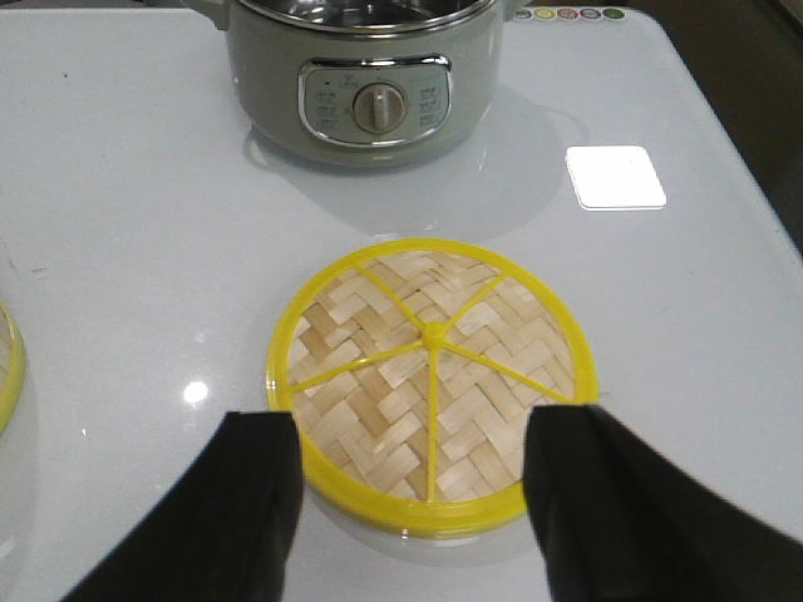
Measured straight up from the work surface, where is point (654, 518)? 29.8 centimeters
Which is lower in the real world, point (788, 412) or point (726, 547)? point (788, 412)
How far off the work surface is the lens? 37.5 centimeters
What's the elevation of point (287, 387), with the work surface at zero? 2.1 centimeters
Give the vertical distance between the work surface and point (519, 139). 0.0 centimeters
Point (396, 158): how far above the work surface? 3.0 centimeters
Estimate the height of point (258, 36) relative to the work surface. 12.2 centimeters
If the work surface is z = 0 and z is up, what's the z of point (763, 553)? 30.5 centimeters
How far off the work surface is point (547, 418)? 28.1 centimeters
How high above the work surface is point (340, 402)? 2.8 centimeters
